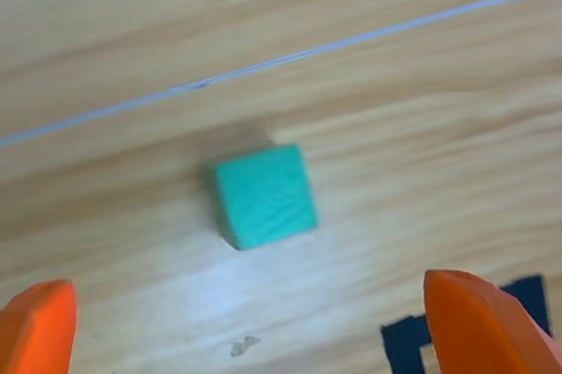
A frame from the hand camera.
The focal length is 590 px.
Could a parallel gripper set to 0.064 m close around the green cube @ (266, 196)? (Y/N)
Y.

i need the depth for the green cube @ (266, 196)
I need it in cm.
27.0 cm.

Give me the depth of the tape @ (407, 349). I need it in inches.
13.3 in.

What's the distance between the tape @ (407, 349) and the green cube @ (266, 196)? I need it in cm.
13.7 cm.

